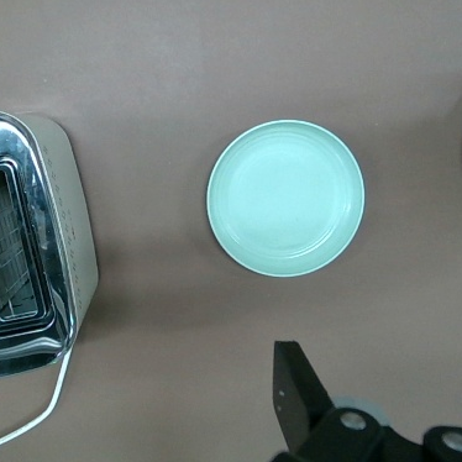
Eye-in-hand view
closer to camera: the pale green plate at [285, 189] or the toaster at [8, 168]?
Answer:
the toaster
Is the pale green plate at [285, 189]'s width under 400 millimetres? Write 1 for yes and 0 for no.
Answer:
1
